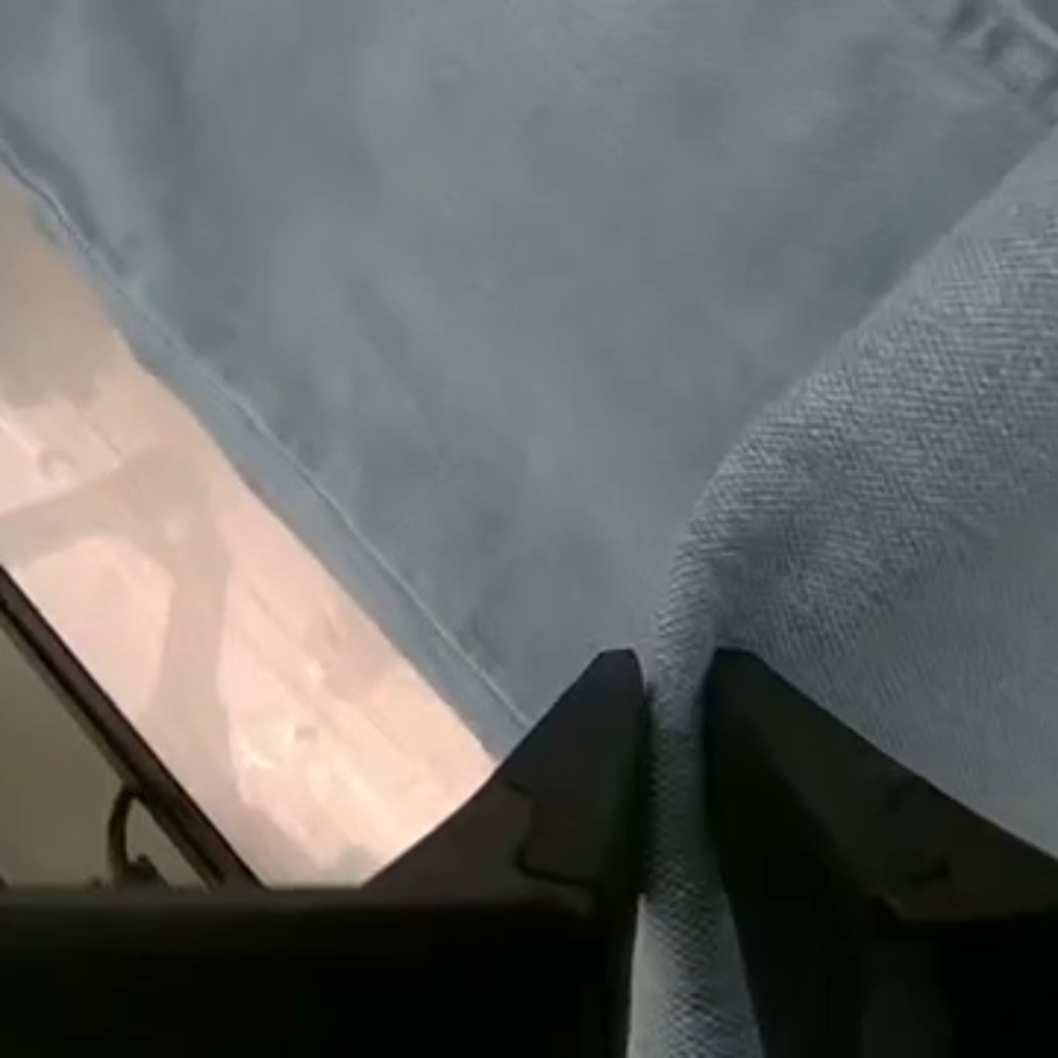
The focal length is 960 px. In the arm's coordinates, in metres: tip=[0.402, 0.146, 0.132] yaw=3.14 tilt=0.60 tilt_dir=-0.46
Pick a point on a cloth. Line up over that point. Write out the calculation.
Cloth: pixel (345, 163)
Where the gripper would land: (905, 570)
Gap right in the picture ≈ -0.155 m
Gap up in the picture ≈ 0.104 m
Picture right, in the arm's axes = (cos(yaw), sin(yaw)) = (cos(3.14), sin(3.14)) = (-1.000, 0.002)
Picture up, in the arm's axes = (-sin(yaw), cos(yaw)) = (-0.002, -1.000)
Move = gap right × picture right + gap up × picture up = -0.155 × (-1.000, 0.002) + 0.104 × (-0.002, -1.000) = (0.155, -0.104) m
New position = tip + move = (0.402, 0.146) + (0.155, -0.104) = (0.557, 0.042) m
Length of the move = √(0.155² + (-0.104)²) = 0.187 m
Lined up before the move (within 0.02 m)? 0.187 ≥ 0.02, so no
